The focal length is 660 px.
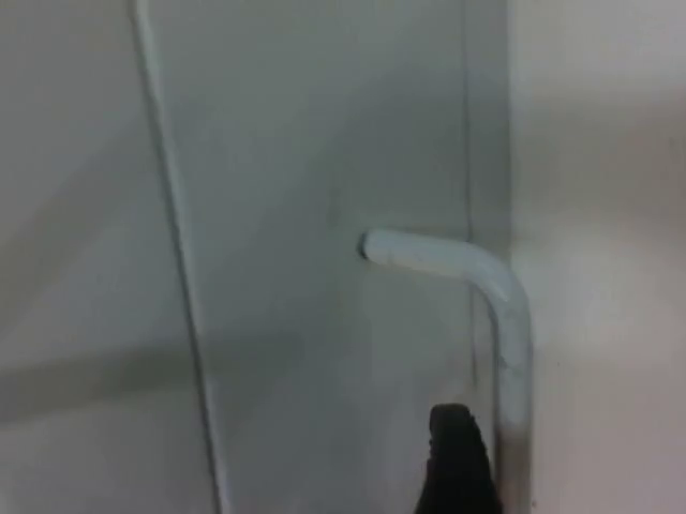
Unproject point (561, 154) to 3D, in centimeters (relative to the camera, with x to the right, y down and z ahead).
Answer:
(4.4, -2.4, 13.7)

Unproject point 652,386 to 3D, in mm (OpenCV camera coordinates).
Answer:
(63, 24, 137)

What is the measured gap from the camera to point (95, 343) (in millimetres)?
90

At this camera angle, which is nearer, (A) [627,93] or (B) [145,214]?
(B) [145,214]

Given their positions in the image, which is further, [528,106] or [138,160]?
[528,106]

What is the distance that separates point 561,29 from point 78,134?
3.71 inches

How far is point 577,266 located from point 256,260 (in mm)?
72

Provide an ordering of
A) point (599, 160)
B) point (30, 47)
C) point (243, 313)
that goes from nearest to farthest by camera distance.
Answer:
point (30, 47)
point (243, 313)
point (599, 160)

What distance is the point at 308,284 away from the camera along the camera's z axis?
0.12 metres

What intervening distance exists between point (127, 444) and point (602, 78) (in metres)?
0.11

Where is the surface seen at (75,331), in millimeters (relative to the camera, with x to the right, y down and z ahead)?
(-36, 8, 88)

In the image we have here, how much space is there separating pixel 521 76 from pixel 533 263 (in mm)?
41

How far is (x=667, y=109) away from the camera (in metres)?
0.12

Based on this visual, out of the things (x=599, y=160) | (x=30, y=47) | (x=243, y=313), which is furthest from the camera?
(x=599, y=160)

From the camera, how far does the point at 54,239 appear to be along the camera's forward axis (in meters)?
0.09

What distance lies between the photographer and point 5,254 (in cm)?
8.1

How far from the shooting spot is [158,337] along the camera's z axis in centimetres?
9.6

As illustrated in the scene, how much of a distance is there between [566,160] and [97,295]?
0.315ft

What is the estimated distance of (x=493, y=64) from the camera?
0.14 meters

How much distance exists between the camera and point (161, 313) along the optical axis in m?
0.10

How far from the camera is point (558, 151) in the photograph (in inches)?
5.41

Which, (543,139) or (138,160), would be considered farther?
(543,139)

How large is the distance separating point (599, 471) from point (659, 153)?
72 mm
